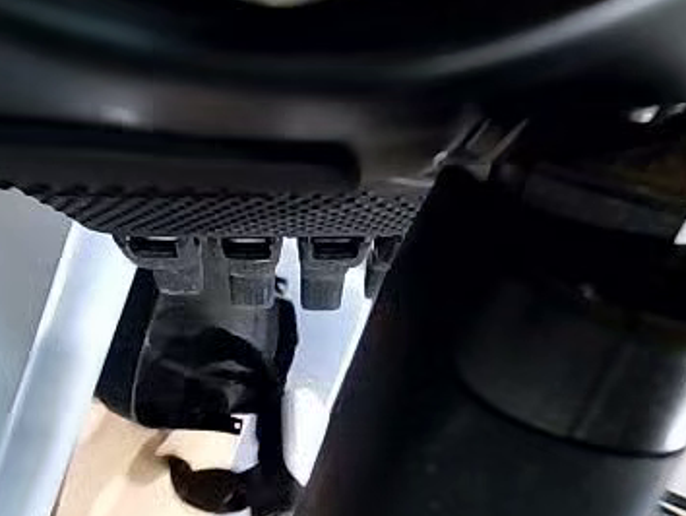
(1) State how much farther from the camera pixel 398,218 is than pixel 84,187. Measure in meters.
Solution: 0.022 meters
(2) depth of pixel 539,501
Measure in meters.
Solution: 0.066 meters
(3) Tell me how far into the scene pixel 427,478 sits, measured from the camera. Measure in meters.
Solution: 0.069 meters
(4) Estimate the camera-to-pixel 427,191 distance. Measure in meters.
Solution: 0.075 meters
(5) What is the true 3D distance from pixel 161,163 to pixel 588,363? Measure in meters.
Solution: 0.047 meters
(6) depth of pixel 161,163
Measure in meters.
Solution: 0.062 meters
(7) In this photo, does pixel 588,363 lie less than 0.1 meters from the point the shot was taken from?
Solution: yep
